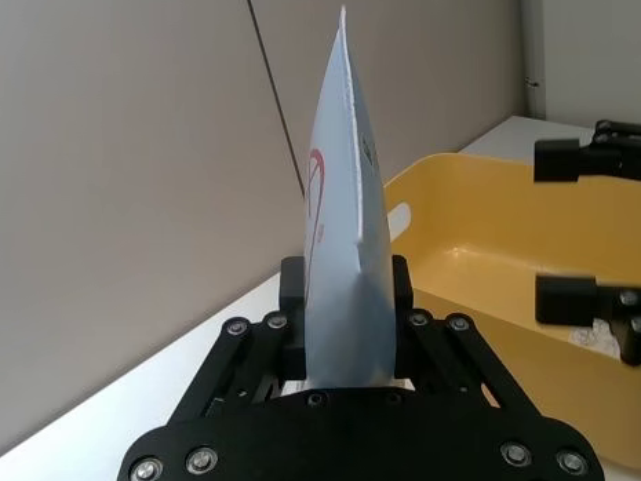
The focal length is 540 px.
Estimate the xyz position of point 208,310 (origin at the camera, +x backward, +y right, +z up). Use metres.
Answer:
(-0.628, -0.128, -0.080)

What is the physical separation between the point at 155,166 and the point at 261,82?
0.475 feet

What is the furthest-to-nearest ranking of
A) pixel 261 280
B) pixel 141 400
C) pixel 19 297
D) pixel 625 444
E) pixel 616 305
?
pixel 261 280, pixel 141 400, pixel 19 297, pixel 625 444, pixel 616 305

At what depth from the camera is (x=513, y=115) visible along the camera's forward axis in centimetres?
92.6

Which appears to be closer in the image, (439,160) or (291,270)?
(291,270)

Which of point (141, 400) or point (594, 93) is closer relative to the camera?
point (141, 400)

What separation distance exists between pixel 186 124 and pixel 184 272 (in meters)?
0.16

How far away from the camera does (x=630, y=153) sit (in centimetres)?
20.8

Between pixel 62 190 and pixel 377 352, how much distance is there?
1.339 ft

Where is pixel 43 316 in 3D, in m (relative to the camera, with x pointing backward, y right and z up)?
(-0.491, -0.249, -0.068)

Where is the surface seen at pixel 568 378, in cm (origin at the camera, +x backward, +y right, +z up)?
(-34.8, 15.8, -8.8)

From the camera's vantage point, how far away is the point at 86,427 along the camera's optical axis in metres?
0.52

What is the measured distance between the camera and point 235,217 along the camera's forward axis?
0.61m

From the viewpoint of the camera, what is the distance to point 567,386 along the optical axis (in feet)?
1.17

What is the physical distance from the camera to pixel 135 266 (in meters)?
0.54

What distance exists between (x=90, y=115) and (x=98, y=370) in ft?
0.83

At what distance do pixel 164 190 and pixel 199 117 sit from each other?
80 mm

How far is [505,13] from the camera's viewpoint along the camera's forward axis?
804mm

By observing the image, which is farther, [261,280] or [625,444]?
[261,280]

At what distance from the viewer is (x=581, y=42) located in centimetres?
74.7

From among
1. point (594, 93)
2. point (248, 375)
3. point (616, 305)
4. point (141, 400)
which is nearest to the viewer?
point (248, 375)

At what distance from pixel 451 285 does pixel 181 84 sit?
1.109 feet

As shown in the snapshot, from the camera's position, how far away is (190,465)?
116 millimetres
